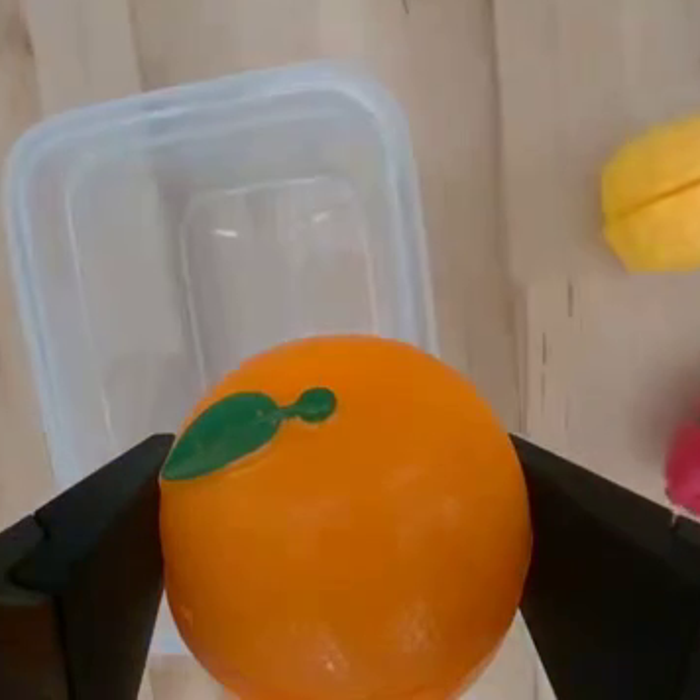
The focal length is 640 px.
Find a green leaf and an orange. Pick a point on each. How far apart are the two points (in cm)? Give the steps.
Green leaf: pixel (233, 427), depth ≈ 8.4 cm
Orange: pixel (347, 525), depth ≈ 7.7 cm
Gap across the image ≈ 1.8 cm
Depth gap = 8.4 - 7.7 = 0.7 cm
Distance = √(gap across the image² + depth gap²) = √(1.8² + 0.7²) = 1.9 cm
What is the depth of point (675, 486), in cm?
22.4
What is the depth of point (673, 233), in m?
0.192
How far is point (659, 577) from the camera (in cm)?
6.5
